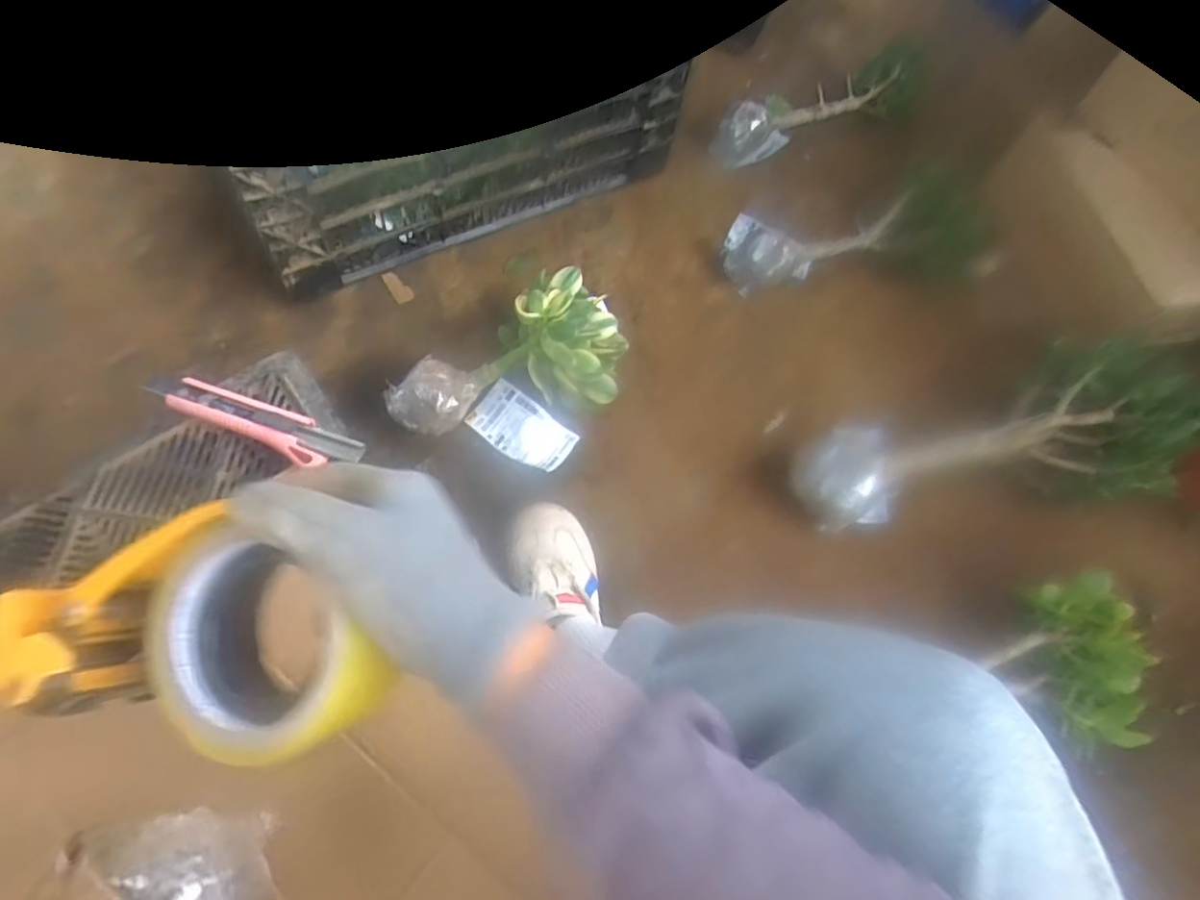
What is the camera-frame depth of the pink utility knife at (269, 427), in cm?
50.9
